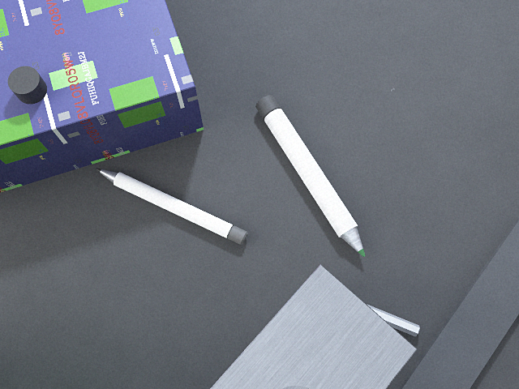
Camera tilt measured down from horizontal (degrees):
73 degrees
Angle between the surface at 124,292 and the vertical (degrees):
90 degrees
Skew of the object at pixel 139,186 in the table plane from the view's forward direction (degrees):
67 degrees
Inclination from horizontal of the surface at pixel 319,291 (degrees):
0 degrees
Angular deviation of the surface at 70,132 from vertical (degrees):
0 degrees
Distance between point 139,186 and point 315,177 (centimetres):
11.6 cm
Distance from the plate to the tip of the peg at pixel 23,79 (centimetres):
1.3 cm
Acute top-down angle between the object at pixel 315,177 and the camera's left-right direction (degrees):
60 degrees
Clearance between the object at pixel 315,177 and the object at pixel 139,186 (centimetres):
5.0 cm
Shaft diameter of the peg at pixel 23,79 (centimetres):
1.8 cm
